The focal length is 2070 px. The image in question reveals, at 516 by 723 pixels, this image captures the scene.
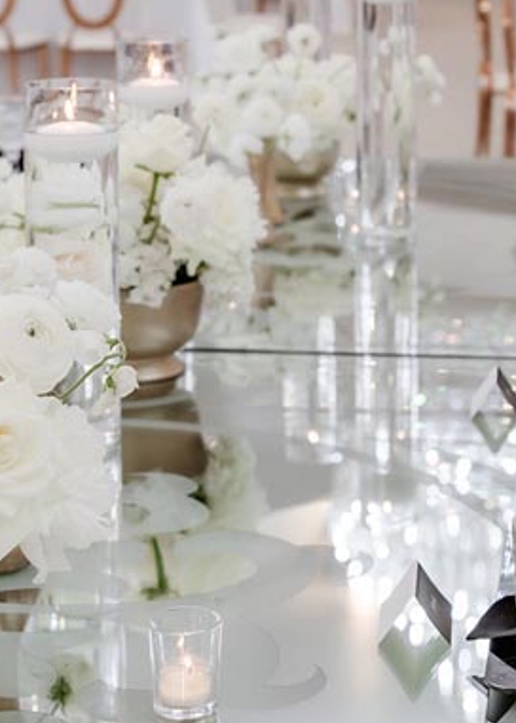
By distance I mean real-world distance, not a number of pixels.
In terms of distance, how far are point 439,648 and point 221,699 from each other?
0.63ft

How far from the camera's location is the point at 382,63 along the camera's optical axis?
3.26m

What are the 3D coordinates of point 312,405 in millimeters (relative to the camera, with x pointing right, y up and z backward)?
(61, -49, -2337)

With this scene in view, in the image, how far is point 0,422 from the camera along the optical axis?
4.36 ft

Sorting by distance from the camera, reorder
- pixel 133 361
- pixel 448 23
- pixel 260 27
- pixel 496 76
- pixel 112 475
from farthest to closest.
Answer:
pixel 448 23, pixel 496 76, pixel 260 27, pixel 133 361, pixel 112 475

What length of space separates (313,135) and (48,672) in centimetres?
215

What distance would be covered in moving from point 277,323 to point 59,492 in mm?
1417

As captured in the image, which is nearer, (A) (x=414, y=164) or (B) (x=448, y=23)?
(A) (x=414, y=164)

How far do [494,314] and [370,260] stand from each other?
438 millimetres

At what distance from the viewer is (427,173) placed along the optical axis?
4067 millimetres

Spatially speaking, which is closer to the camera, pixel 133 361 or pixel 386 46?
pixel 133 361

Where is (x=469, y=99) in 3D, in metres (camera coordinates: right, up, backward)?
(1.18, 1.46, -11.51)

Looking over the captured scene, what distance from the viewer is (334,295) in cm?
295

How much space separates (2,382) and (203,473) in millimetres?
665

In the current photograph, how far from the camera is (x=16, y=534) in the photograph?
1324 mm

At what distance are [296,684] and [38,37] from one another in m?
10.3

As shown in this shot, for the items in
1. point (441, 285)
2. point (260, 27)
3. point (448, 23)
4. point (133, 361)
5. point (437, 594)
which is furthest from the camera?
point (448, 23)

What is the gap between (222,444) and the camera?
2.18 meters

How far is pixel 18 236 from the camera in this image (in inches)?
87.7

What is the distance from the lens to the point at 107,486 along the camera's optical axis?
1.44 metres

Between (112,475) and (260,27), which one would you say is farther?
(260,27)

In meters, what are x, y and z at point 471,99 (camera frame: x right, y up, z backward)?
(1.19, 1.46, -11.50)

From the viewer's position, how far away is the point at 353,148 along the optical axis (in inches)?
158
